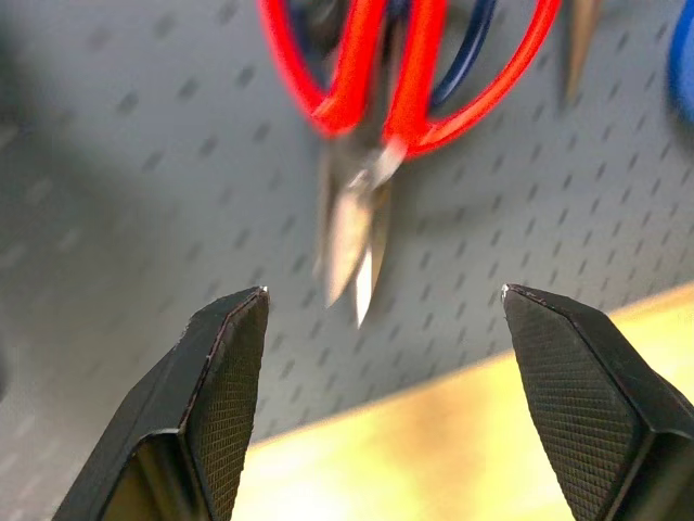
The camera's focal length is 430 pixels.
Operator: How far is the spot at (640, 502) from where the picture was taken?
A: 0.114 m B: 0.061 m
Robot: B: 0.061 m
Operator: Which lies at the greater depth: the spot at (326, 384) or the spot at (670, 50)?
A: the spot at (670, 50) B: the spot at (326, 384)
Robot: B: the spot at (326, 384)
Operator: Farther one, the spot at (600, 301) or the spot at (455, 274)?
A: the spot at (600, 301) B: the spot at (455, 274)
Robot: A: the spot at (600, 301)
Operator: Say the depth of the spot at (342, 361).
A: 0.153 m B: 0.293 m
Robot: B: 0.293 m
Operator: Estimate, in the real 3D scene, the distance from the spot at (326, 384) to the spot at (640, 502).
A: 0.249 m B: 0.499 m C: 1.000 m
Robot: A: 0.249 m
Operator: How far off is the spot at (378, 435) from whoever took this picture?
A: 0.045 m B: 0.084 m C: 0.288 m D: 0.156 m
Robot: C: 0.288 m
